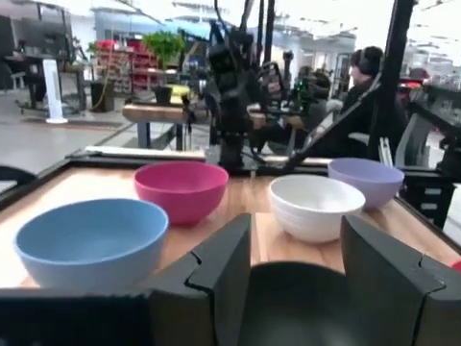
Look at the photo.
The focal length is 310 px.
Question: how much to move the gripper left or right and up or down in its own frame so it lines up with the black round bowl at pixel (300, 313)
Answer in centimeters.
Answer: 1.6 to the right; 17.4 down

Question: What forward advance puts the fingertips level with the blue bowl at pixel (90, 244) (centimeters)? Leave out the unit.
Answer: 23.6

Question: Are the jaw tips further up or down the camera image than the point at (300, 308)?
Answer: up

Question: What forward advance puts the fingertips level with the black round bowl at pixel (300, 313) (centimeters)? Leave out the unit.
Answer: 14.2

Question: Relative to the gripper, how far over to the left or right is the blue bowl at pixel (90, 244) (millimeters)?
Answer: 239 to the left

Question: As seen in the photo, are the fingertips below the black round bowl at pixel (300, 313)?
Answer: no

